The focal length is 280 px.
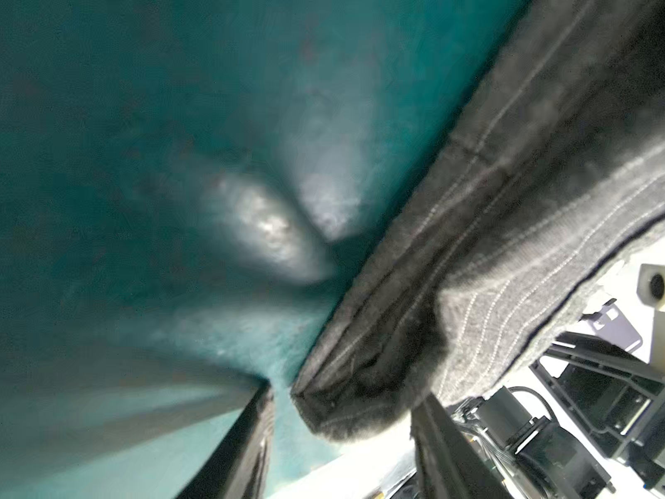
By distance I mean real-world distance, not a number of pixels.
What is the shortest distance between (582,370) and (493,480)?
0.793ft

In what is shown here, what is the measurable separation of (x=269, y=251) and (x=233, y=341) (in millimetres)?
27

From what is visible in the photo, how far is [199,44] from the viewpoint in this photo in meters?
0.034

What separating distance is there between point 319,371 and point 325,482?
21.0 centimetres

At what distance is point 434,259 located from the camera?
0.244 feet

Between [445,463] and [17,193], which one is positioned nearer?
[17,193]

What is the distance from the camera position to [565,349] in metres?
0.238

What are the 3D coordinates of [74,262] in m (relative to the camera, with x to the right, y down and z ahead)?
(-0.038, 0.002, 0.042)

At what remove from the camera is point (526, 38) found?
1.95 inches

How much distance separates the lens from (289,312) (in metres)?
0.074

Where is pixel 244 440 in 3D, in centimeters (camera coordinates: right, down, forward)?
(-2.3, 4.6, 7.3)

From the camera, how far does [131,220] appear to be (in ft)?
0.140

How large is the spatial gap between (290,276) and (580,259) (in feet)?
0.333

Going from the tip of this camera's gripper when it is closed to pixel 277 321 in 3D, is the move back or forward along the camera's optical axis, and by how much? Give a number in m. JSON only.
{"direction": "back", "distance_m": 0.021}

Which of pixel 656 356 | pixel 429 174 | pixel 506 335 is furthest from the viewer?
pixel 656 356

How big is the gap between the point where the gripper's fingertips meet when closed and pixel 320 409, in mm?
7

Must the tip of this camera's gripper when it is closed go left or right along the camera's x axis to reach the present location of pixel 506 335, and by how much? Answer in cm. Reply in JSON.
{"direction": "right", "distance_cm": 6.7}

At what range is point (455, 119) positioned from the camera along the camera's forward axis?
2.32 inches

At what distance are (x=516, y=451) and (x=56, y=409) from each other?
0.518 metres

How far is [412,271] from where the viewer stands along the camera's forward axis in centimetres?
7.6

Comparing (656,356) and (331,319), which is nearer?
(331,319)

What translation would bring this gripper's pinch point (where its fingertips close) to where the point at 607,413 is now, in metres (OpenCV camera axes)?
(0.199, 0.064, 0.106)

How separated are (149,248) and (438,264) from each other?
64 mm

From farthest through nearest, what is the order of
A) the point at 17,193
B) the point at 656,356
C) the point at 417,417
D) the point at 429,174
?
the point at 656,356 > the point at 417,417 > the point at 429,174 > the point at 17,193

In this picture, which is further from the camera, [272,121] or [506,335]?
[506,335]

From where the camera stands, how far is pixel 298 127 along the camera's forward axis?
4.5 cm

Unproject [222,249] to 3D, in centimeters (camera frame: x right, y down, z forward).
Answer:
(-2.1, 0.0, 5.3)
